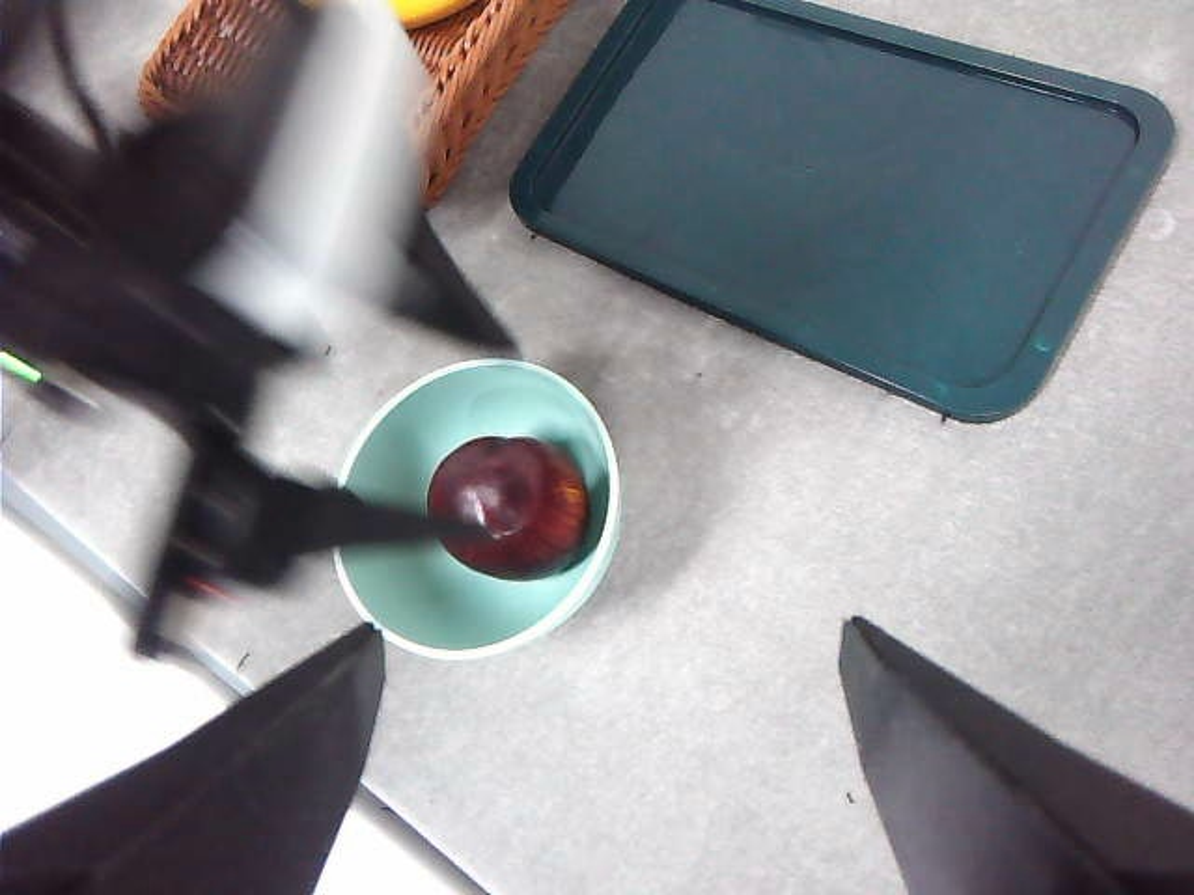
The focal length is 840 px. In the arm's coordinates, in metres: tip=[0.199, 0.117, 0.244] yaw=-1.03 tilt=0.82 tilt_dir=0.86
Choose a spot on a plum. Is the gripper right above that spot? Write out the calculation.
Plum: at (508, 506)
Going straight down, the gripper lands at: (793, 743)
Error right in the image ≈ -0.092 m
Error up in the image ≈ 0.081 m
Image right, in the arm's axes = (cos(yaw), sin(yaw)) = (cos(-1.03), sin(-1.03)) = (0.515, -0.857)
Image up, in the arm's axes = (-sin(yaw), cos(yaw)) = (0.857, 0.515)
Move = error right * image right + error up * image up = -0.092 * (0.515, -0.857) + 0.081 * (0.857, 0.515) = (0.022, 0.121) m
Goal = tip + move = (0.199, 0.117) + (0.022, 0.121) = (0.221, 0.238) m
Length of the move = sqrt(0.022^2 + 0.121^2) = 0.123 m
Lined up (within 0.02 m)? 0.123 >= 0.02, so no
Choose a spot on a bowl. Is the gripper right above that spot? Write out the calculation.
Bowl: at (402, 625)
Going straight down, the gripper lands at: (793, 743)
Error right in the image ≈ -0.148 m
Error up in the image ≈ 0.043 m
Image right, in the arm's axes = (cos(yaw), sin(yaw)) = (cos(-1.03), sin(-1.03)) = (0.515, -0.857)
Image up, in the arm's axes = (-sin(yaw), cos(yaw)) = (0.857, 0.515)
Move = error right * image right + error up * image up = -0.148 * (0.515, -0.857) + 0.043 * (0.857, 0.515) = (-0.039, 0.149) m
Goal = tip + move = (0.199, 0.117) + (-0.039, 0.149) = (0.160, 0.266) m
Length of the move = sqrt((-0.039)^2 + 0.149^2) = 0.154 m
Lined up (within 0.02 m)? 0.154 >= 0.02, so no
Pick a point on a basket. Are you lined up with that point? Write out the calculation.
Basket: at (495, 45)
Going straight down, the gripper lands at: (793, 743)
Error right in the image ≈ -0.107 m
Error up in the image ≈ 0.305 m
Image right, in the arm's axes = (cos(yaw), sin(yaw)) = (cos(-1.03), sin(-1.03)) = (0.515, -0.857)
Image up, in the arm's axes = (-sin(yaw), cos(yaw)) = (0.857, 0.515)
Move = error right * image right + error up * image up = -0.107 * (0.515, -0.857) + 0.305 * (0.857, 0.515) = (0.206, 0.249) m
Goal = tip + move = (0.199, 0.117) + (0.206, 0.249) = (0.405, 0.366) m
Length of the move = sqrt(0.206^2 + 0.249^2) = 0.323 m
Lined up (within 0.02 m)? 0.323 >= 0.02, so no
